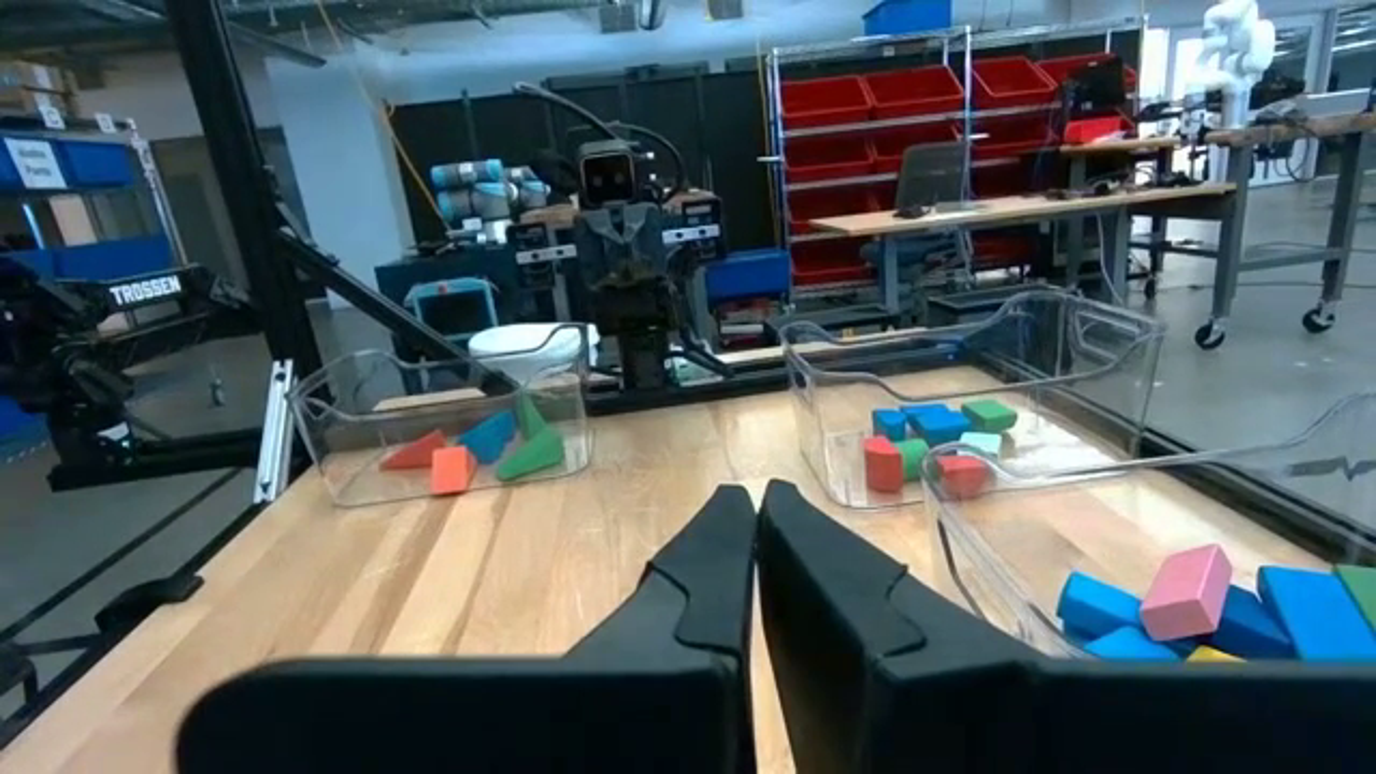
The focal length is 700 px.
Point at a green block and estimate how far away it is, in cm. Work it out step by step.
Location: (538, 454)
Endpoints: (505, 481), (559, 439)
Size in the image = √((559 - 505)² + (481 - 439)²) = 68 px
True size ≈ 6.1 cm
Depth = focal length × true size / size in the image = 700 × 6.1 / 68 = 62.8 cm
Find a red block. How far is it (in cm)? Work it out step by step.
Location: (882, 452)
Endpoints: (884, 437), (884, 491)
Size in the image = 491 - 437 = 54 px
True size ≈ 3.9 cm
Depth = focal length × true size / size in the image = 700 × 3.9 / 54 = 50.6 cm
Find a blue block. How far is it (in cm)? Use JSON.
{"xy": [1250, 635], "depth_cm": 28.9}
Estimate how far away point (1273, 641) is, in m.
0.29
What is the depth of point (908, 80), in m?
3.77
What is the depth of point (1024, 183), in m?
3.83
